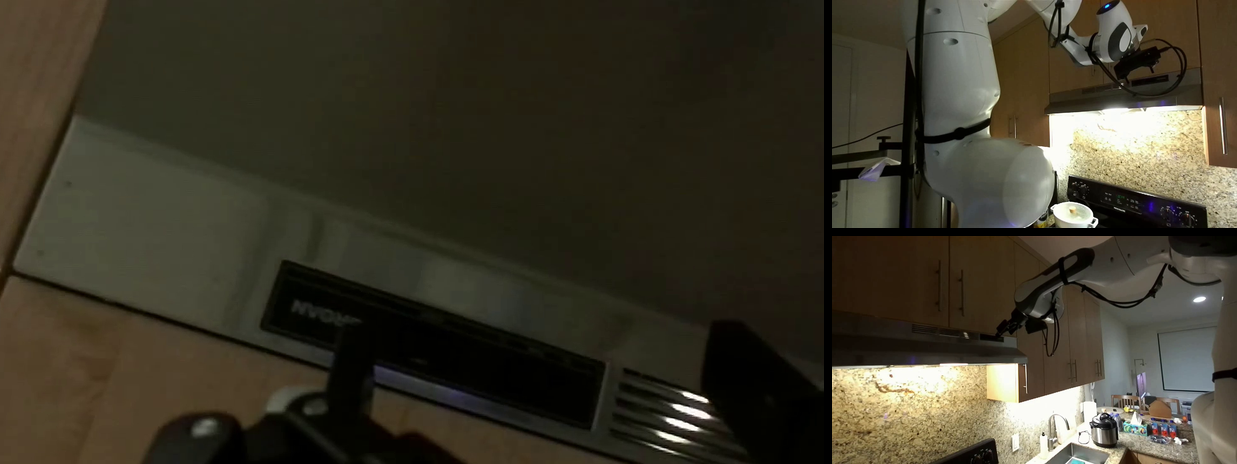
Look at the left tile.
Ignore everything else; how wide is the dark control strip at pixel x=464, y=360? 31 mm
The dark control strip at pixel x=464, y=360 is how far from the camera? 269 mm
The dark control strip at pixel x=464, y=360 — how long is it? 150 mm
